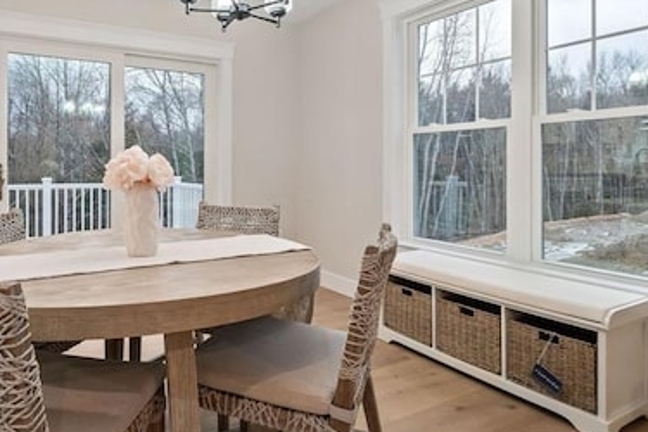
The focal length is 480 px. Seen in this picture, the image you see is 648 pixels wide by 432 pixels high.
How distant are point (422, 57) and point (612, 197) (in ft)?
4.98

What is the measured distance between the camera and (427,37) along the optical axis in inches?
135

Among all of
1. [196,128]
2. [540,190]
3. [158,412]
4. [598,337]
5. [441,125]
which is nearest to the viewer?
[158,412]

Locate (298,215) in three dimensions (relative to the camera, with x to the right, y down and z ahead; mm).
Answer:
(-275, -25, 4507)

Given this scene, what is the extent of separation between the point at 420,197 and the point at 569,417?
1639mm

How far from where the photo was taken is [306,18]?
4.17m

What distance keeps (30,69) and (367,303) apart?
3.14 metres

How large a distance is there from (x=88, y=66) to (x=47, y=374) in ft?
9.16

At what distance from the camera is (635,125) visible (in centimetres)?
251

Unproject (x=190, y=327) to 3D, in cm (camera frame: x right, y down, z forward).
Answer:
(-33, 27, 116)

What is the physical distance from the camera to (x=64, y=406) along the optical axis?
1.12m

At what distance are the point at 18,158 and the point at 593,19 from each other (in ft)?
11.9

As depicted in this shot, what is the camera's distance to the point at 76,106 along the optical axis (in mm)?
3285

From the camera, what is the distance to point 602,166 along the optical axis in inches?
104

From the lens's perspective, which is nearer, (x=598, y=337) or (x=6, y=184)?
(x=598, y=337)

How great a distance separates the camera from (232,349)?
1526 millimetres

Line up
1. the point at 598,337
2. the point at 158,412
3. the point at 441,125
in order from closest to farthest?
the point at 158,412 < the point at 598,337 < the point at 441,125

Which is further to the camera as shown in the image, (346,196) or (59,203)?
(346,196)

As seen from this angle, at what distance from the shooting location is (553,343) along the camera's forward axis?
2.32 metres

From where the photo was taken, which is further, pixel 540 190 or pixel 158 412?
pixel 540 190

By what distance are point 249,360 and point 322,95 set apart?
3080mm

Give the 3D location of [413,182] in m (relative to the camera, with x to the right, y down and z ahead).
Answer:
(0.61, -0.26, 3.60)

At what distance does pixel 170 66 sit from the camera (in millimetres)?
3741
